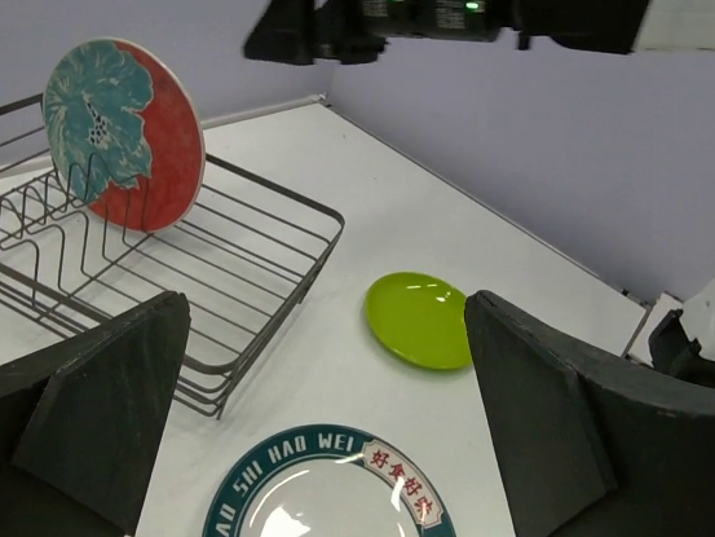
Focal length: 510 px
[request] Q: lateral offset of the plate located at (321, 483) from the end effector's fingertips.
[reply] Left: 0.6 in.
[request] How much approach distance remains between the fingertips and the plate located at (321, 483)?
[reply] ~1.2 in.
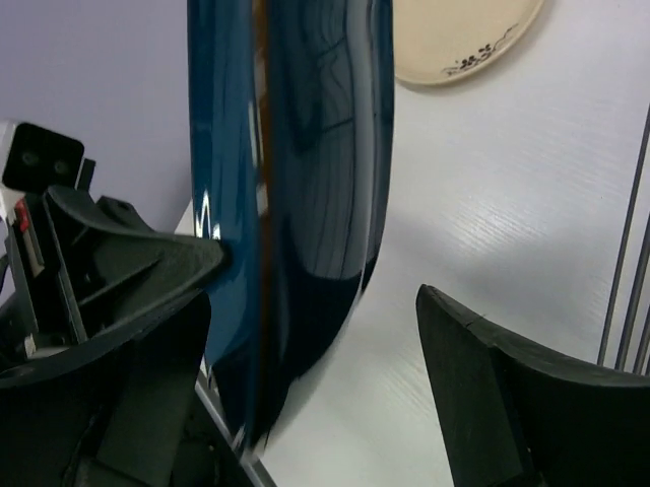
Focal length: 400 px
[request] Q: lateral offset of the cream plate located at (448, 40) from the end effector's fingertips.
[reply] Right: 4.5 in.
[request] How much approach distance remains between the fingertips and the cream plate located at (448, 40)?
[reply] ~11.1 in.
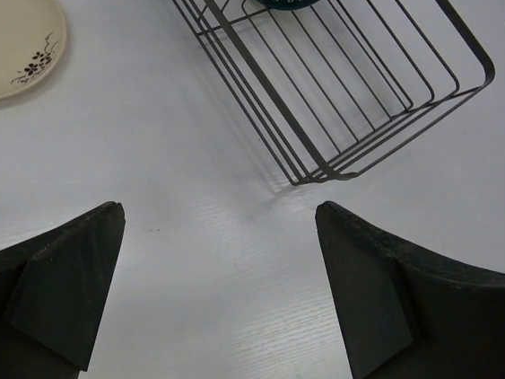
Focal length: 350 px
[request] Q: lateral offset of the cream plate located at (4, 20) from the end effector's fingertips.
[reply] Left: 8.5 in.
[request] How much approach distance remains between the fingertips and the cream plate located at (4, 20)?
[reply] ~9.5 in.
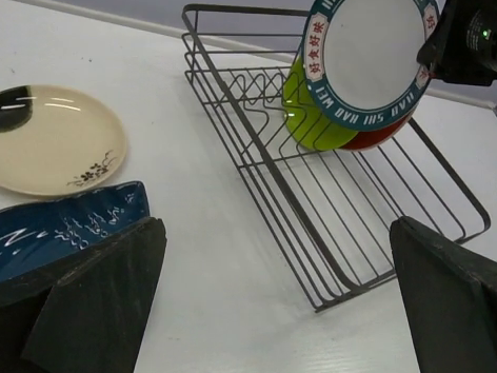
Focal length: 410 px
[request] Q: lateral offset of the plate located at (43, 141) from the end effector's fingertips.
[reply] Left: 10.2 in.
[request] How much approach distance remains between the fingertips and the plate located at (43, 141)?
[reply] ~8.9 in.
